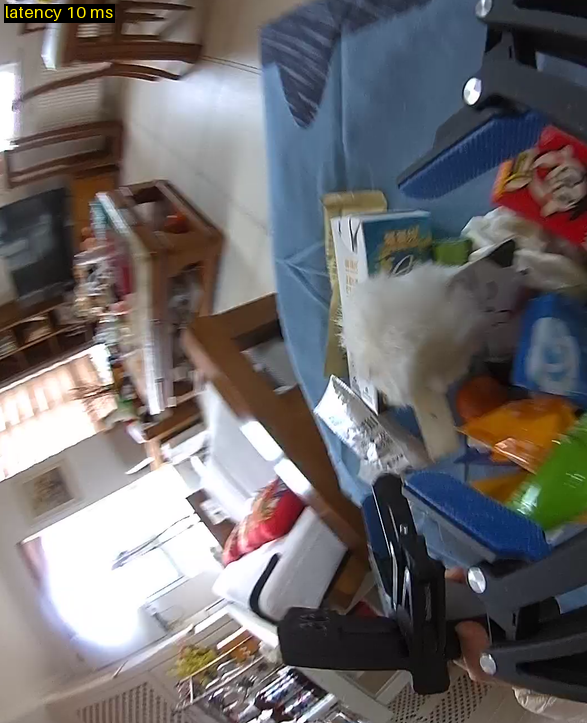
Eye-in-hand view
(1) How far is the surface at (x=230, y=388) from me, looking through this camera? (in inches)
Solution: 36.8
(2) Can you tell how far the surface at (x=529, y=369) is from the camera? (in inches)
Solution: 5.2
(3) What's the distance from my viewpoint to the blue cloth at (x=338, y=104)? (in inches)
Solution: 7.3
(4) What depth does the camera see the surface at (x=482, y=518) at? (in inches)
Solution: 2.8
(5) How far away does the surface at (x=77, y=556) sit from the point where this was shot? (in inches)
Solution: 94.9
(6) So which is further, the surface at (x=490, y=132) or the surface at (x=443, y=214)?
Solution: surface at (x=443, y=214)
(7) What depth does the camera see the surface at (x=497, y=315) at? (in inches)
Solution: 5.6
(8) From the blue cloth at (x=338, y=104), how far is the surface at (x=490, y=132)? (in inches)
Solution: 7.1
